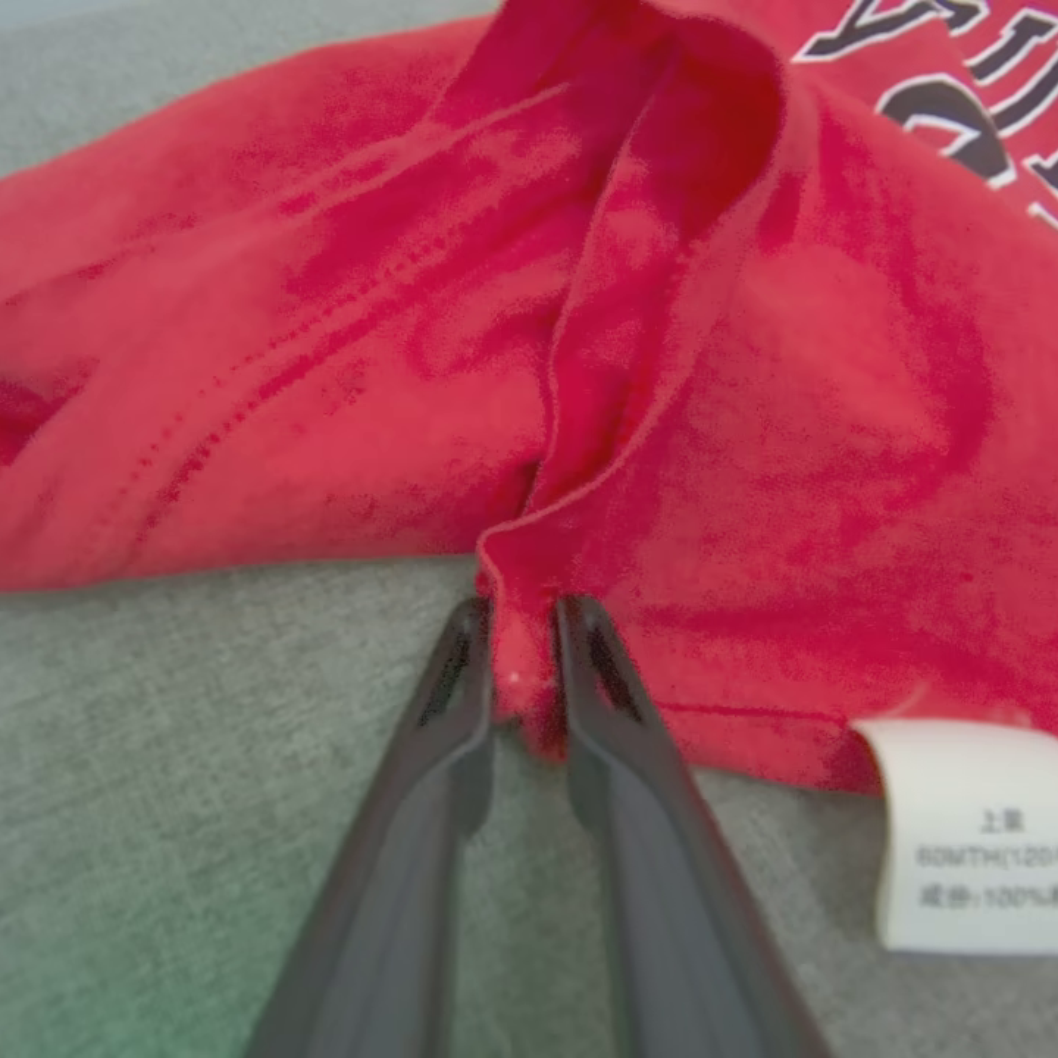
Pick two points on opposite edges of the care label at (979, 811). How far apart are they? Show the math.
Real size ≈ 2.6 cm
Endpoints: (979, 723), (979, 954)
Size in pixels = 954 − 723 = 231 px
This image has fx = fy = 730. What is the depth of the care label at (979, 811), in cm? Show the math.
Depth = focal length × real size / size in pixels = 730 × 2.6 / 231 = 8.2 cm
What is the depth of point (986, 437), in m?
0.09
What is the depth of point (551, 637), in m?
0.09
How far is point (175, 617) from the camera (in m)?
0.09
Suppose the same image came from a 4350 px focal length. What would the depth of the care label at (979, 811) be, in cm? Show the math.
Depth = focal length × real size / size in pixels = 4350 × 2.6 / 231 = 49.0 cm
